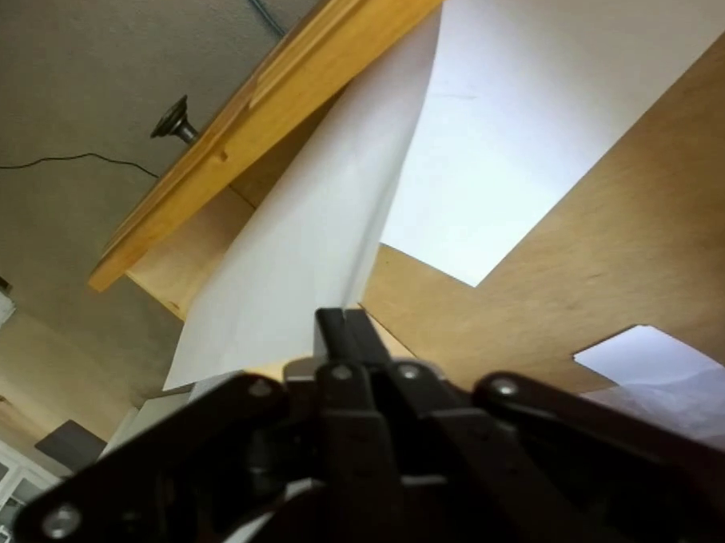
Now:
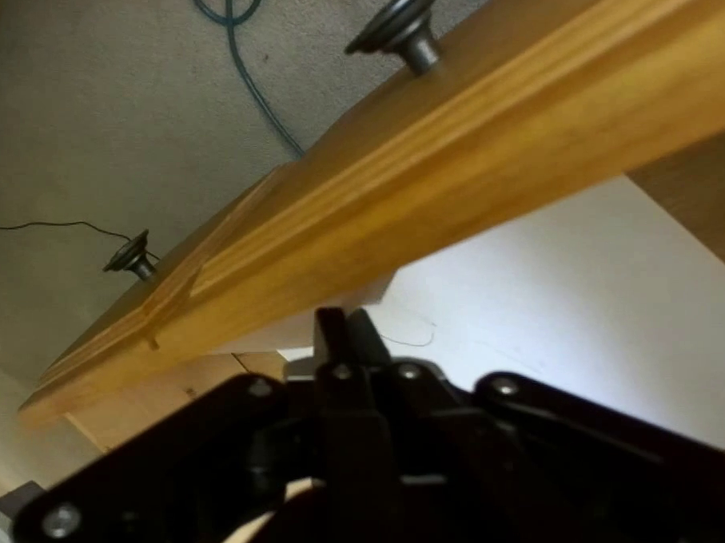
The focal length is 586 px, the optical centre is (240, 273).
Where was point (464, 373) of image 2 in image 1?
[485, 186]
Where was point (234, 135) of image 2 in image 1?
[233, 43]
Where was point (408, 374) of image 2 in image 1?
on the gripper
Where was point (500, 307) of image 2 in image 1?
[515, 111]
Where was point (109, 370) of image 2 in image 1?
[183, 193]
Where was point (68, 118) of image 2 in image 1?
[63, 48]
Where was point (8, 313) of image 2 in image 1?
[27, 258]
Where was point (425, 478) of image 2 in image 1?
on the gripper
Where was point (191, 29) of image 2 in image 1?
out of view
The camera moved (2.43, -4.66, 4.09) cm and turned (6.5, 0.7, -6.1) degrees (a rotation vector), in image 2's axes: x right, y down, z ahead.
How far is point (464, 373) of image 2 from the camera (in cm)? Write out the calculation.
In image 1: (485, 186)
Lens distortion: small
Corrected for the turn = (485, 186) rotated by (-6.5, -0.7, 6.1) degrees = (479, 279)
Disparity in y = 279 - 373 = -94 px
Pixels from centre = 279 - 273 = 6 px
Depth = (focal length × move down - pixels from centre × move ahead) / disparity = (586 × (-4.66) - 6 × 4.09) / (-94) = (-2730.76 - 24.54) / (-94) = -2755.3 / (-94) = 29.3 cm
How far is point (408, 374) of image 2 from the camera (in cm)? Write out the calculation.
In image 1: it moves with the camera, so can't triangulate
Depth by eye ≈ 12.6 cm
